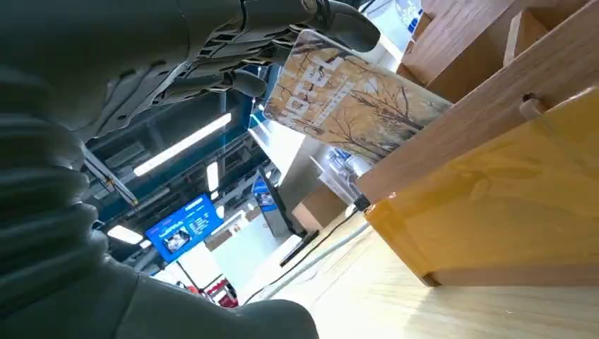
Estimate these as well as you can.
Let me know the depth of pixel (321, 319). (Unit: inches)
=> 9.8 inches from the camera.
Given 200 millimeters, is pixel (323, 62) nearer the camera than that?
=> yes
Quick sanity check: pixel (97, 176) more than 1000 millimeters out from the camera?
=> yes
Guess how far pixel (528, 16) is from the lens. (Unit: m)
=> Depth: 0.090 meters.
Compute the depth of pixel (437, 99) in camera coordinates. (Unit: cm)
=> Somewhere near 10.1 centimeters.
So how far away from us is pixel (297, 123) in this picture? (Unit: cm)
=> 13.5 centimeters.
